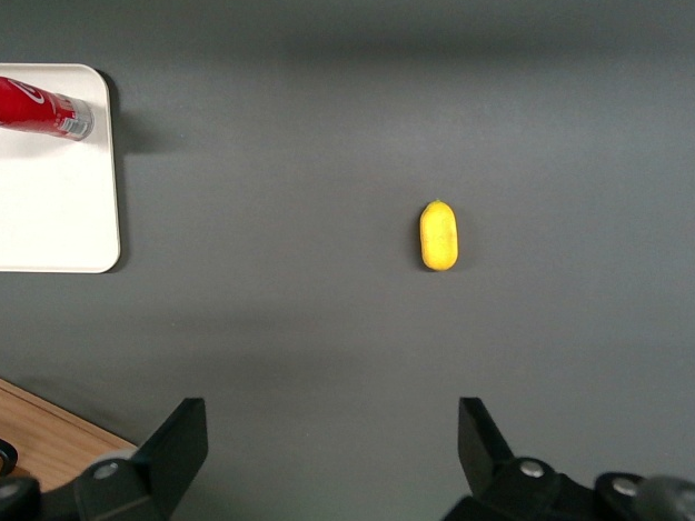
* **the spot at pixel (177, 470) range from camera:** 5 inches
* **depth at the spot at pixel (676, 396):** 23 inches
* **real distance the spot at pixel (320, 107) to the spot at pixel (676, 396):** 25 inches
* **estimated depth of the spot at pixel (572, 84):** 21 inches
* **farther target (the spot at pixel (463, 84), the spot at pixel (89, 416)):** the spot at pixel (89, 416)
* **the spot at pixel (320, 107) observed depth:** 21 inches
